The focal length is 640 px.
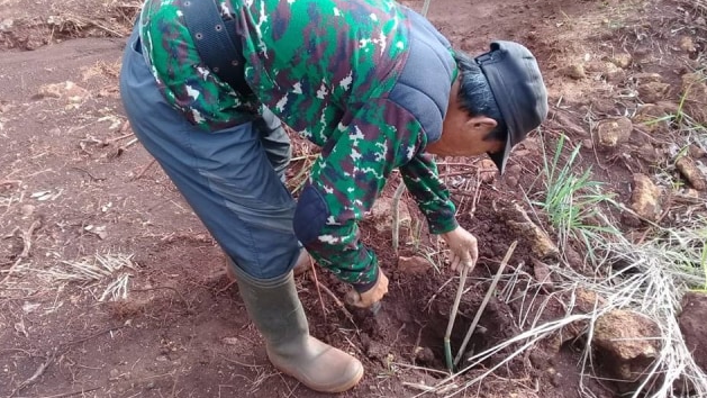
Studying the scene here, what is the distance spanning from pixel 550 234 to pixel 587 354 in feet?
1.70

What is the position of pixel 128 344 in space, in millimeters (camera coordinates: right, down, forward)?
(-737, 477, 2104)

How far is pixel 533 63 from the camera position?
1.40m

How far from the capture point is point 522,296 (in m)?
2.21

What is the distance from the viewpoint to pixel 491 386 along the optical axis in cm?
198

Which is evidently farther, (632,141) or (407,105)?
(632,141)

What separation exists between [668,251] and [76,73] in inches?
117

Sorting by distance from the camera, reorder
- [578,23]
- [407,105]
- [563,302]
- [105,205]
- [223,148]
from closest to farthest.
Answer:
[407,105] < [223,148] < [563,302] < [105,205] < [578,23]

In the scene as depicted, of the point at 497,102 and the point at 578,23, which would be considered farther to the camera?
the point at 578,23

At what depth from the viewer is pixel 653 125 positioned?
2.98 m

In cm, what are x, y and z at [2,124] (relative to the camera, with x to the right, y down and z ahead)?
(-167, -36, 305)

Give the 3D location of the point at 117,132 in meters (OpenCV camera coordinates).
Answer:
(-1.10, -0.31, 2.99)

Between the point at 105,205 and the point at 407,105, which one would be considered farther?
the point at 105,205

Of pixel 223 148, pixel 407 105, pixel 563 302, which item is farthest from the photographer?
pixel 563 302

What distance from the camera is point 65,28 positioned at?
3.73 metres

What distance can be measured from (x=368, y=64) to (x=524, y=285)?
1254mm

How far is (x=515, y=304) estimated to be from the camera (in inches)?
87.1

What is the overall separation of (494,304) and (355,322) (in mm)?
481

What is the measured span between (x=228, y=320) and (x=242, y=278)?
487 millimetres

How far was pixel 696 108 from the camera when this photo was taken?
3.05 m

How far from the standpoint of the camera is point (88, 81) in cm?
336

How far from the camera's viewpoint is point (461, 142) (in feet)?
4.81

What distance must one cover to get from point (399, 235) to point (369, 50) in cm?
122
